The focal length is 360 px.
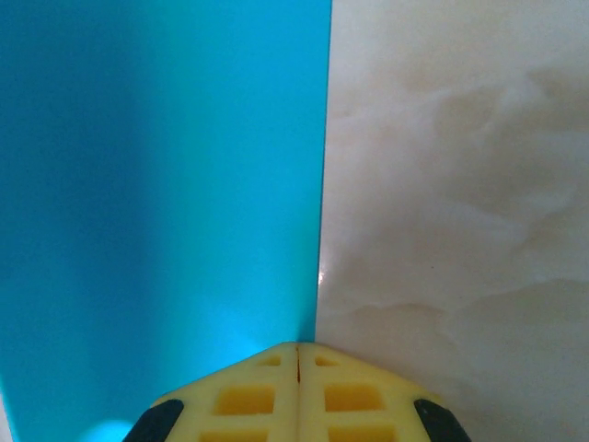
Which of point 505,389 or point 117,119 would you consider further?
point 117,119

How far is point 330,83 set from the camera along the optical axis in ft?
0.227

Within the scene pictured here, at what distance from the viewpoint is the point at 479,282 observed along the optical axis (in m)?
0.066

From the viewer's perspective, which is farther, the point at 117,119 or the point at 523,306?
the point at 117,119

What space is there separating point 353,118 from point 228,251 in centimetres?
4.6

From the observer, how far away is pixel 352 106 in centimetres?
6.8

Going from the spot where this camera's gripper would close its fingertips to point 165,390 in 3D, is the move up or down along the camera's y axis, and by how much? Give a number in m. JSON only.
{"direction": "down", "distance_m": 0.021}

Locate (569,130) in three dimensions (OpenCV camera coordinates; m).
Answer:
(0.040, -0.014, 0.053)

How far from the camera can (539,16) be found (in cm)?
5.1

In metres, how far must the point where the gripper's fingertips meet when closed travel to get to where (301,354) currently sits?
0.012

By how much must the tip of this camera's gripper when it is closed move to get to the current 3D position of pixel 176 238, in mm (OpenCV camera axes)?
(-33, -32, 7)

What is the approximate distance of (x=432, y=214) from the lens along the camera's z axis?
6.7cm

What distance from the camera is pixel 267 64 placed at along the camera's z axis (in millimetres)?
74

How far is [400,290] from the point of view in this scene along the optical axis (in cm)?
7.4

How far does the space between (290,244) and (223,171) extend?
0.024 metres

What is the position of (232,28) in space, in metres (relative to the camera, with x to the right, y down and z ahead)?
(-0.013, -0.041, 0.076)

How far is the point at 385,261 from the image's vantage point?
0.074 metres

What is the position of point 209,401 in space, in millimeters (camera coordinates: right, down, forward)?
(-15, 31, 64)

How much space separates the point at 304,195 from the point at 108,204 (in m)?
0.065

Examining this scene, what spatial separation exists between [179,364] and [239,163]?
0.071 m

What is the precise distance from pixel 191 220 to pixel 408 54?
0.211ft

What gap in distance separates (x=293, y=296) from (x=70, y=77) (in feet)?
0.281

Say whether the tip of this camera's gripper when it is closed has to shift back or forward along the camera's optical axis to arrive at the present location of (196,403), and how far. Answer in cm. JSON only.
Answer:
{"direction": "back", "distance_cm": 3.0}

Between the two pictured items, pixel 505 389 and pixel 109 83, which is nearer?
pixel 505 389

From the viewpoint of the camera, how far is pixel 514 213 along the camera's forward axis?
2.34 inches
